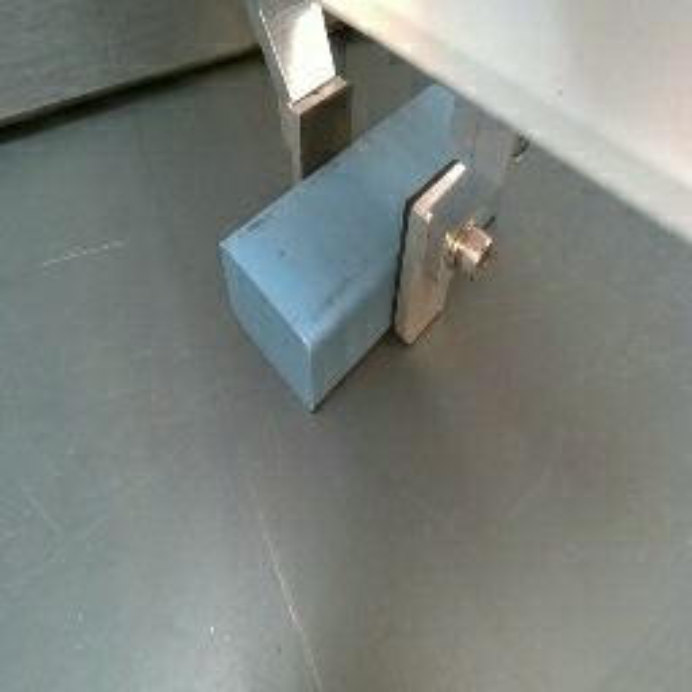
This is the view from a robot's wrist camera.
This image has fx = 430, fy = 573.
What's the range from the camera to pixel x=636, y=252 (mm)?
Along the camera's viewing axis, pixel x=636, y=252 is 162 mm out.
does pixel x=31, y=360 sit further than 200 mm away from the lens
No
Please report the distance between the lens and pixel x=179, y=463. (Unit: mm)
From the viewpoint of this photo, pixel x=179, y=463 is 120 mm away.
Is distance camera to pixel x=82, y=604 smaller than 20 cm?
Yes
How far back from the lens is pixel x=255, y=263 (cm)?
Pixel x=255, y=263 appears at a camera distance of 13.0 cm.
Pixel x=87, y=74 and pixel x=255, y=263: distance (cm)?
The straight-line distance between pixel x=87, y=74 and pixel x=255, y=263 is 12.7 cm.
